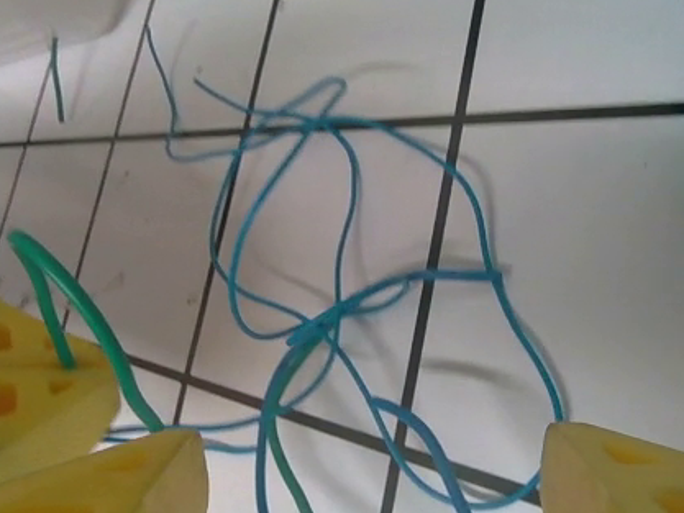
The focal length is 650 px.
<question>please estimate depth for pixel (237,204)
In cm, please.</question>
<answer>It's about 25.5 centimeters away.</answer>
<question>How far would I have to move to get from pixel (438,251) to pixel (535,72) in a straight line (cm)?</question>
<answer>Just about 5.9 centimeters.</answer>
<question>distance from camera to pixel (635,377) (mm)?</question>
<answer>Approximately 151 millimeters.</answer>
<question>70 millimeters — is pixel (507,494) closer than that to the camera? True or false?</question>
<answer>False.</answer>
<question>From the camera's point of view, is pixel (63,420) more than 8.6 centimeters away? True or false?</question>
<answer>True.</answer>
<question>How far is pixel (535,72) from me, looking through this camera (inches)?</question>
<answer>It's 7.2 inches away.</answer>
